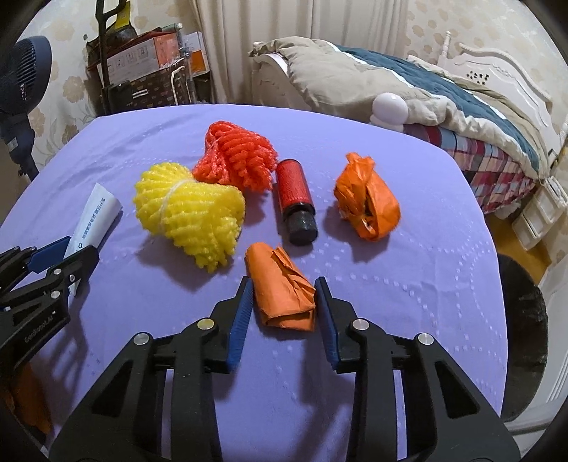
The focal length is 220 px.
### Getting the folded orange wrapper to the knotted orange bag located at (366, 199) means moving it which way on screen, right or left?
right

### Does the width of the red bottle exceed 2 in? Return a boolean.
false

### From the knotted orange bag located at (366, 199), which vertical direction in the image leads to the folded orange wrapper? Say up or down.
down

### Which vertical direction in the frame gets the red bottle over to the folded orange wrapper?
down

